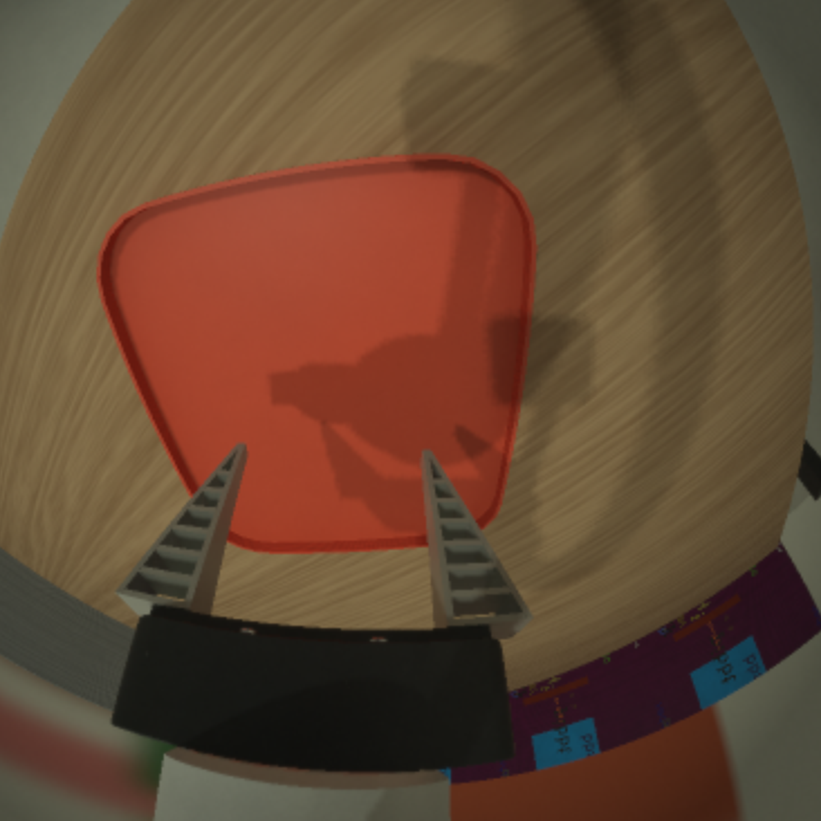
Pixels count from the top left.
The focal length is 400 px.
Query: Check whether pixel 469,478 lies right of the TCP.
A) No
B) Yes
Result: B
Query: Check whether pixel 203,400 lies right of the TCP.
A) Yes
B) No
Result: B
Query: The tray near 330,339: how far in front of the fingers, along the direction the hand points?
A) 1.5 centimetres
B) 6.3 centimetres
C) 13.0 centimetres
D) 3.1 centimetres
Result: B
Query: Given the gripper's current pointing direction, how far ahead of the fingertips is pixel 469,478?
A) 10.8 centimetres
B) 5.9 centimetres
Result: B
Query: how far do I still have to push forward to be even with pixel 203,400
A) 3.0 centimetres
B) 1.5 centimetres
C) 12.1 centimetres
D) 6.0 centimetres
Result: D
